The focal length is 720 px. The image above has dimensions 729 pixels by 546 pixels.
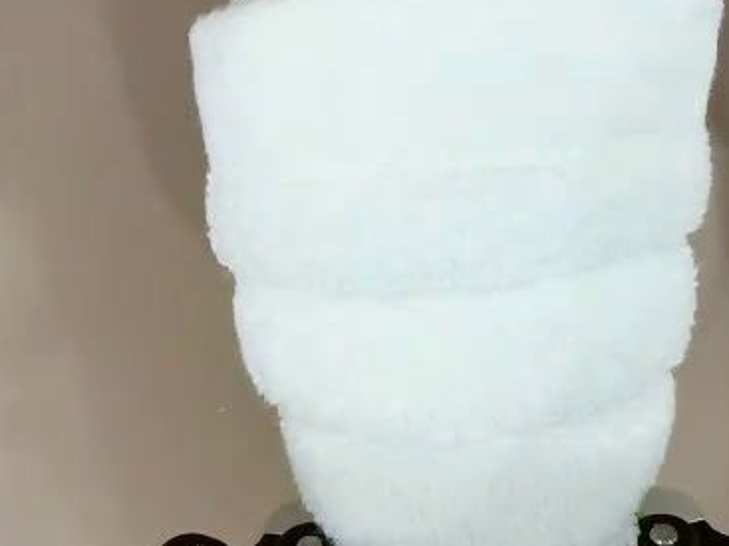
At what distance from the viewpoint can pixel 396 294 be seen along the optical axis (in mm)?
78

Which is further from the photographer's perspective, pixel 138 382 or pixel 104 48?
pixel 138 382

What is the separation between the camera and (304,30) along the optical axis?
0.232ft

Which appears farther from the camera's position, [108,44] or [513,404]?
[108,44]

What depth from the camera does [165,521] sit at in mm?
182

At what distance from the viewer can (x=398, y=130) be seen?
71 millimetres

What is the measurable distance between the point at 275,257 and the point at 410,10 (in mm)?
32

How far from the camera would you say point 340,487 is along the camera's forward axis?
0.092 m

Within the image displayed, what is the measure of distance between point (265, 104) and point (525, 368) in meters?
0.041

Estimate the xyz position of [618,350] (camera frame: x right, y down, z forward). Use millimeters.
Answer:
(29, 9, 80)

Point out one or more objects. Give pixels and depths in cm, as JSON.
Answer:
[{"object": "white towel", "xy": [461, 304], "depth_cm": 7.7}]

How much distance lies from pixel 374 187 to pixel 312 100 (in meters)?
0.011

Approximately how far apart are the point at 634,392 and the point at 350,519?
1.62 inches

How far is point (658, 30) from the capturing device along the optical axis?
69mm

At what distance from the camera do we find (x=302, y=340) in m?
0.085

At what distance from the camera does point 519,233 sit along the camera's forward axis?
0.074 m

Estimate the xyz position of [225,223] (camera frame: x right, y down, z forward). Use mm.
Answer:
(-17, -6, 88)
